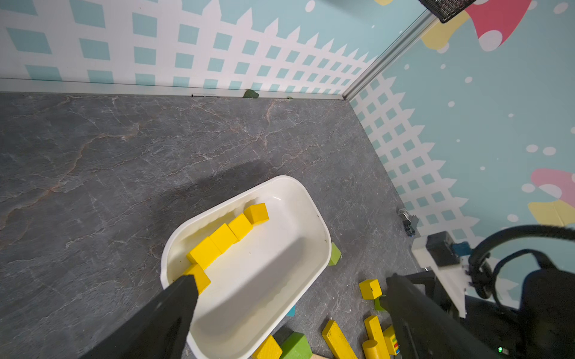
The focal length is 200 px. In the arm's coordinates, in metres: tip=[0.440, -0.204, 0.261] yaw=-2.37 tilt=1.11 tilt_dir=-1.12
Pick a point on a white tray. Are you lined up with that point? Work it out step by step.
White tray: pixel (266, 271)
Where the gripper would land if it went straight down: (192, 298)
Offset right in the picture ≈ 0.107 m
Offset up in the picture ≈ 0.040 m
Picture right, in the arm's axes = (cos(yaw), sin(yaw)) = (cos(-2.37), sin(-2.37)) = (-0.717, -0.697)
Picture up, in the arm's axes = (-sin(yaw), cos(yaw)) = (0.697, -0.717)
Move = offset right × picture right + offset up × picture up = 0.107 × (-0.717, -0.697) + 0.040 × (0.697, -0.717) = (-0.049, -0.103) m
New position = tip + move = (0.440, -0.204) + (-0.049, -0.103) = (0.391, -0.307) m
Length of the move = √((-0.049)² + (-0.103)²) = 0.114 m
Lined up (within 0.02 m)? 0.114 ≥ 0.02, so no
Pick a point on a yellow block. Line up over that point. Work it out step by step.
Yellow block: pixel (202, 256)
Where the gripper would land if it went straight down: (192, 298)
Offset right in the picture ≈ -0.003 m
Offset up in the picture ≈ 0.047 m
Picture right, in the arm's axes = (cos(yaw), sin(yaw)) = (cos(-2.37), sin(-2.37)) = (-0.717, -0.697)
Picture up, in the arm's axes = (-sin(yaw), cos(yaw)) = (0.697, -0.717)
Move = offset right × picture right + offset up × picture up = -0.003 × (-0.717, -0.697) + 0.047 × (0.697, -0.717) = (0.035, -0.032) m
New position = tip + move = (0.440, -0.204) + (0.035, -0.032) = (0.475, -0.236) m
Length of the move = √(0.035² + (-0.032)²) = 0.047 m
Lined up already (within 0.02 m)? 0.047 ≥ 0.02, so no
